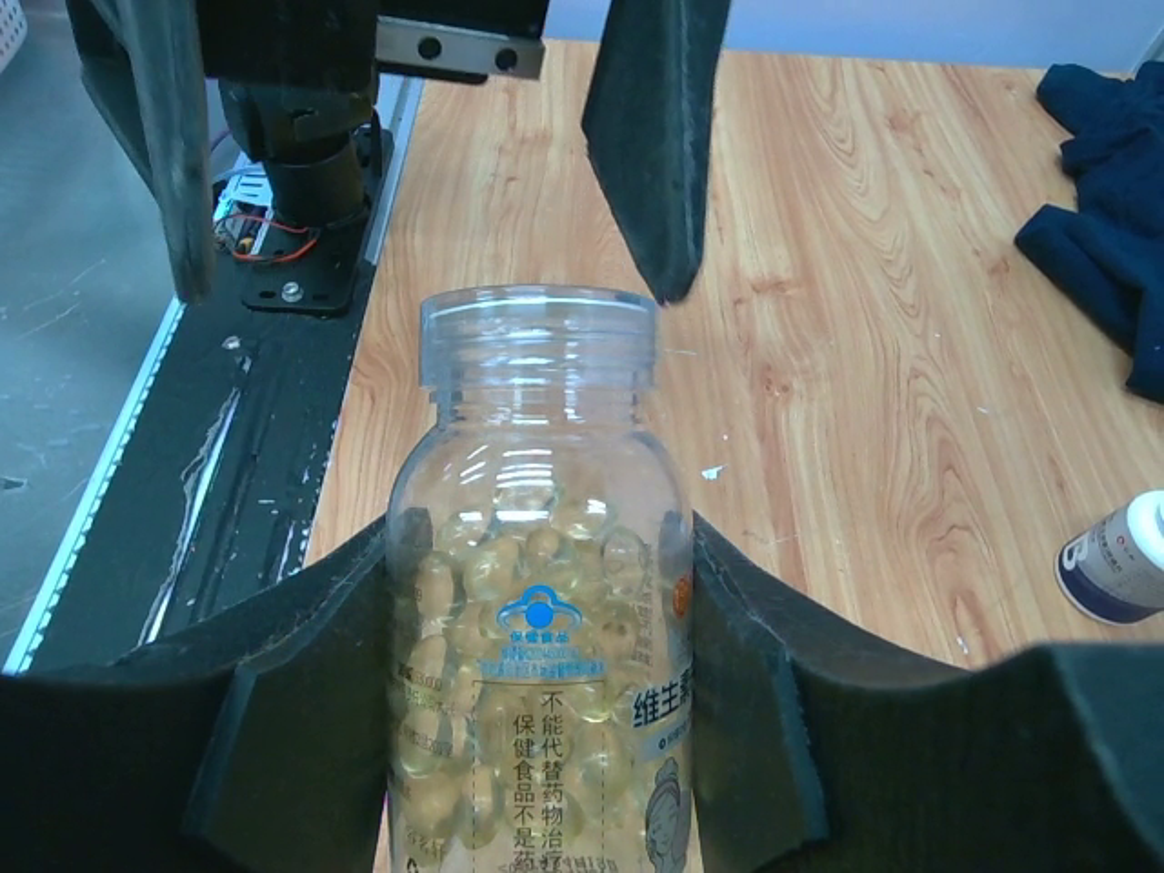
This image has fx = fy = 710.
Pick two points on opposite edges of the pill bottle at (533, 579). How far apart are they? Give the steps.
Actual size ≈ 4.5 cm
Edge pixels: (393, 579), (692, 579)
Size in pixels = 692 - 393 = 299 px
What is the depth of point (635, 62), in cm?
15.4
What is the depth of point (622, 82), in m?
0.161
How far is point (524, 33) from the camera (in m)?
0.183
